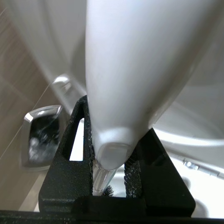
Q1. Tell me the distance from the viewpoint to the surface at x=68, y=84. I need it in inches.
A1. I'd estimate 13.0 inches.

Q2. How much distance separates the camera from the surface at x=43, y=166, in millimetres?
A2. Maybe 629 millimetres.

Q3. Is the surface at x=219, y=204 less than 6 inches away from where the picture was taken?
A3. no

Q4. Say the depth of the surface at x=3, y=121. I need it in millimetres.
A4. Somewhere near 654 millimetres.

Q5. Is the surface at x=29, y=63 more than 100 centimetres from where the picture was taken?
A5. no

